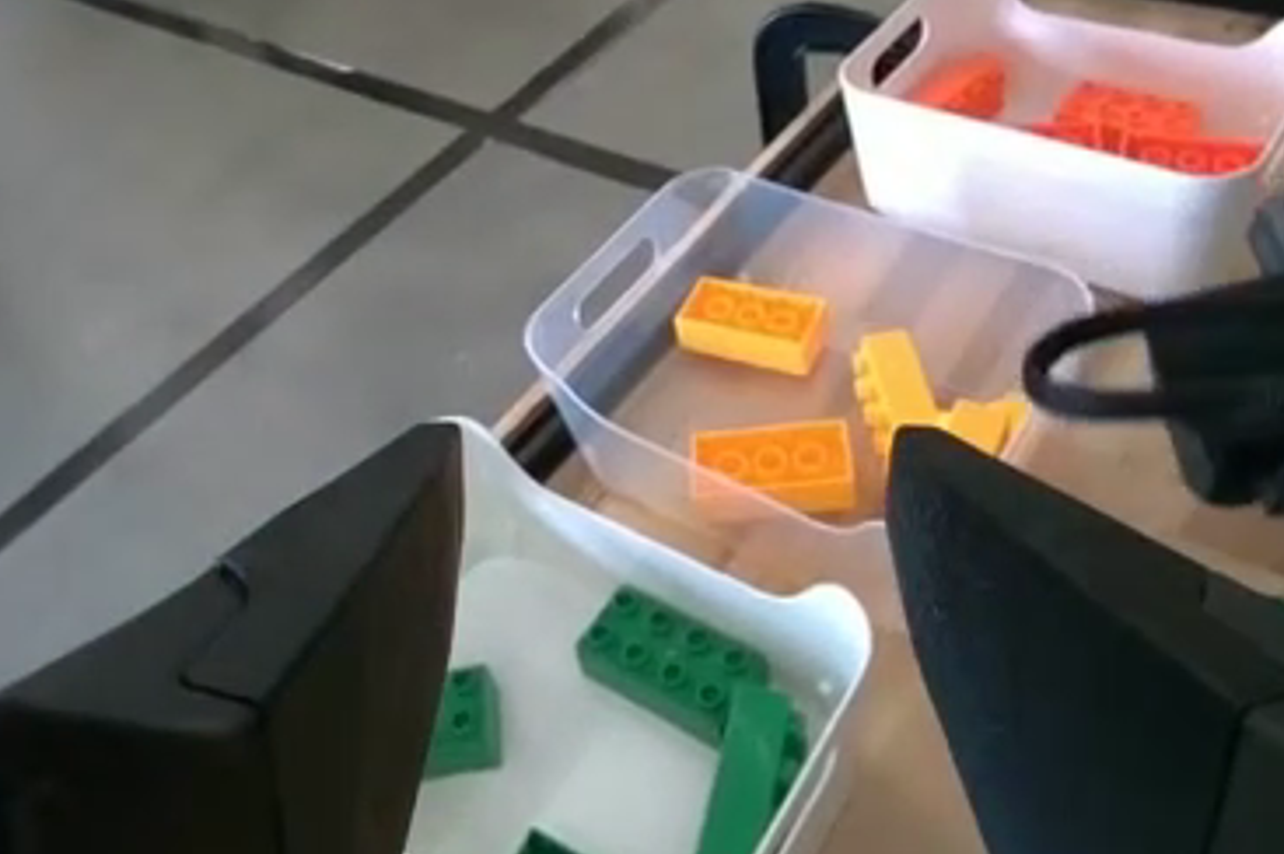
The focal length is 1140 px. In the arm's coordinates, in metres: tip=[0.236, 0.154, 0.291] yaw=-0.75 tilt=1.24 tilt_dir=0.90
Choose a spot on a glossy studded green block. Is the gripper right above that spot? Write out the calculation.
Glossy studded green block: at (463, 743)
Spot straight below the gripper: below the image
Error right in the image ≈ -0.122 m
Error up in the image ≈ 0.139 m
Image right, in the arm's axes = (cos(yaw), sin(yaw)) = (cos(-0.75), sin(-0.75)) = (0.732, -0.682)
Image up, in the arm's axes = (-sin(yaw), cos(yaw)) = (0.682, 0.732)
Move = error right × image right + error up × image up = -0.122 × (0.732, -0.682) + 0.139 × (0.682, 0.732) = (0.005, 0.185) m
Goal = tip + move = (0.236, 0.154) + (0.005, 0.185) = (0.241, 0.339) m
Length of the move = √(0.005² + 0.185²) = 0.185 m
Lined up (within 0.02 m)? 0.185 ≥ 0.02, so no
